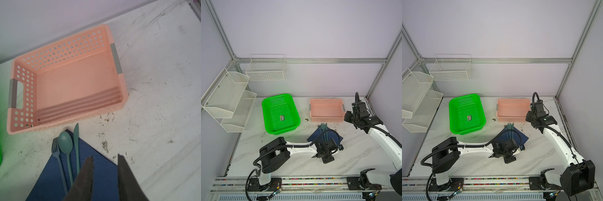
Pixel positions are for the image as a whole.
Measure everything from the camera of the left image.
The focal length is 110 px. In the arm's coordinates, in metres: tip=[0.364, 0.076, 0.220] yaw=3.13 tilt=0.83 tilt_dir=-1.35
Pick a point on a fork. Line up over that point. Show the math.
Fork: pixel (56, 151)
Where the gripper would land: (123, 146)
Offset right in the picture: about -0.175 m
Offset up in the picture: about -0.012 m
Picture right, in the arm's axes = (cos(yaw), sin(yaw)) = (cos(3.13), sin(3.13)) = (-1.000, 0.012)
Picture up, in the arm's axes = (-sin(yaw), cos(yaw)) = (-0.012, -1.000)
Move = offset right * picture right + offset up * picture up = -0.175 * (-1.000, 0.012) + (-0.012) * (-0.012, -1.000) = (0.175, 0.010) m
Target = tip + move = (0.364, 0.076) + (0.175, 0.010) = (0.539, 0.086) m
Length of the move = sqrt(0.175^2 + 0.010^2) = 0.175 m
Lined up already (within 0.02 m)? 0.175 >= 0.02, so no
